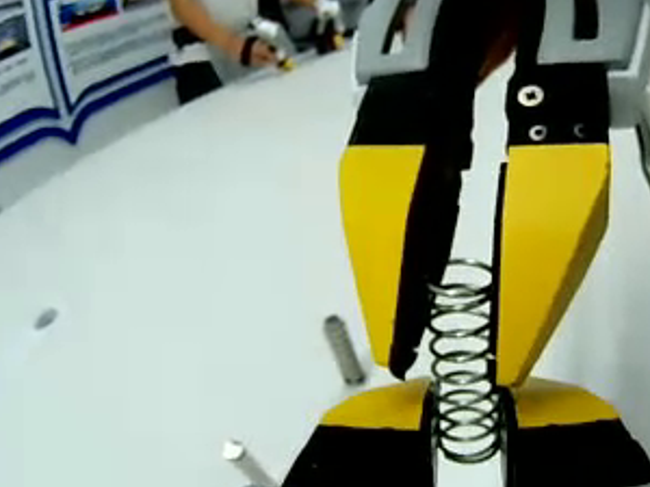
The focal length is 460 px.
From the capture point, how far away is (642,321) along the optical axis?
27.0 cm

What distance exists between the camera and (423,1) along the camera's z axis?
0.112 m

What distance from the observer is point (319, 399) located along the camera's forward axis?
30.9cm

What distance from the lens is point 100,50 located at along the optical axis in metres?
2.087

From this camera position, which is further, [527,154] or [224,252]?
[224,252]

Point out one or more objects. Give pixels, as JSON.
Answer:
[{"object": "spring", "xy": [462, 360]}]

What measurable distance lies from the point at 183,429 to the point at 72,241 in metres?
0.450

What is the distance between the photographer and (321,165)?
65.4cm

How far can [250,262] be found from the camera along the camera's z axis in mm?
479

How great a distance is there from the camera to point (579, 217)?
73mm

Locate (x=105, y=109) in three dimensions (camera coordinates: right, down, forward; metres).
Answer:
(-1.219, -0.636, 2.199)

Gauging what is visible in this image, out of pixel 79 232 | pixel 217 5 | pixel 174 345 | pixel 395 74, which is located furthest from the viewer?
pixel 217 5

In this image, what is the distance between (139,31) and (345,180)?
2651 mm

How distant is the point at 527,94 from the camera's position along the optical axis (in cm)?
8.6

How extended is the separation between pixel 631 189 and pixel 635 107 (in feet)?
1.341

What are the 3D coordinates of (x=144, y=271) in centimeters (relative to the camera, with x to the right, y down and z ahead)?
(-21.5, 3.9, 51.4)

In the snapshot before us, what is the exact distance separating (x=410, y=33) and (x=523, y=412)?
0.096 m

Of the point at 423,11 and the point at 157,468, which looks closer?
the point at 423,11
